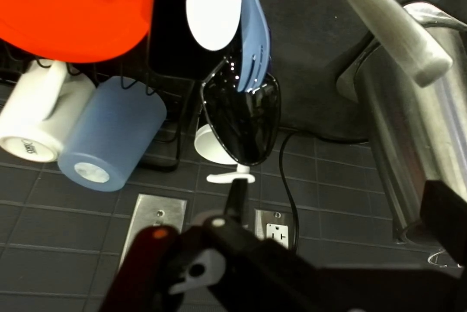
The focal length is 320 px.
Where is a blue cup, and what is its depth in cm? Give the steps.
Position in the image: (123, 115)
Opposite edges: (82, 185), (143, 83)
Size in pixels = sqrt((143 - 82)^2 + (185 - 83)^2) = 119 px
Real size ≈ 13.6 cm
Distance = focal length * real size / size in pixels = 320 * 13.6 / 119 = 36.6 cm
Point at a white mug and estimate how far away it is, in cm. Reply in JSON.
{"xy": [46, 102], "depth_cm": 33.3}
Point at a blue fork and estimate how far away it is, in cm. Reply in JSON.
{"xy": [256, 42], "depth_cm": 19.9}
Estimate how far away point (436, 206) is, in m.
0.15
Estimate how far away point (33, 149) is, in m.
0.34
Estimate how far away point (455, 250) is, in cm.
13.1
